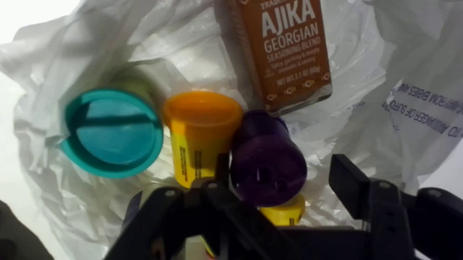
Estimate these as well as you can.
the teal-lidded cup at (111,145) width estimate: 5.2 cm.
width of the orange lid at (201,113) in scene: 4.8 cm.
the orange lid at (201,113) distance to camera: 16.4 cm.
